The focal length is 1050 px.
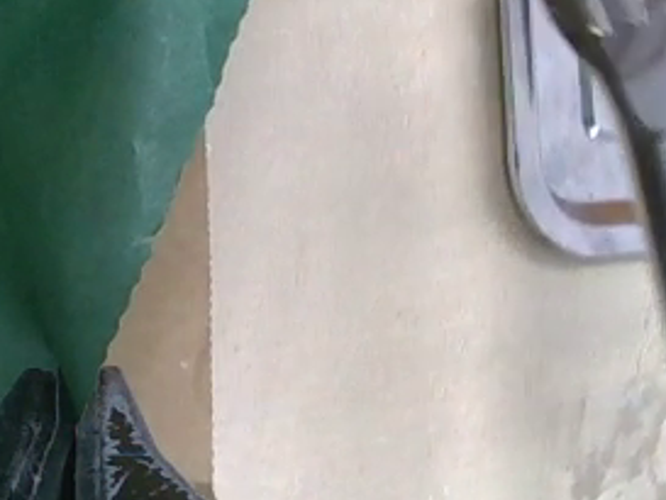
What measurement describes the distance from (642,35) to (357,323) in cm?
13.5

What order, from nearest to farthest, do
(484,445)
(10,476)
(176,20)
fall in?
(10,476)
(176,20)
(484,445)

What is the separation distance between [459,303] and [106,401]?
266 mm

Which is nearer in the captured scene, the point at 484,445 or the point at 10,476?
the point at 10,476

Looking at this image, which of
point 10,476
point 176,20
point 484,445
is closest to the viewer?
point 10,476

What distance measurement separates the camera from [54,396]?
12.3cm

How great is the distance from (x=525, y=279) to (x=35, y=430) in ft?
0.984

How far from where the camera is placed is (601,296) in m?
0.411

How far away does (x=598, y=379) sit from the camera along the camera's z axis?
412 millimetres

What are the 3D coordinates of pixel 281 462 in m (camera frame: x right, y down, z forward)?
(-0.018, 0.068, 0.345)

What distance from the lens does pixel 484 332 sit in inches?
15.15

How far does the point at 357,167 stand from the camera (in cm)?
35.6

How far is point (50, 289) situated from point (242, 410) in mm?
207

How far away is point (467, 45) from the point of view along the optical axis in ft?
1.237

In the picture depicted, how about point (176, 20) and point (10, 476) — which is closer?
point (10, 476)

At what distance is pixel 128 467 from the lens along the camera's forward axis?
0.102m

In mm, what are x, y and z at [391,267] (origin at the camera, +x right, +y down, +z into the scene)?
(18, 5, 364)

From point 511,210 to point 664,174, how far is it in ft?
0.413

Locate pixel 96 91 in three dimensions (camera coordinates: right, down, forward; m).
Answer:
(-0.031, -0.021, 0.134)

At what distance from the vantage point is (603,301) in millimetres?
412

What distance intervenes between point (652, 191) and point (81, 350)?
173mm

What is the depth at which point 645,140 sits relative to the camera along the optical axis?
0.267 m
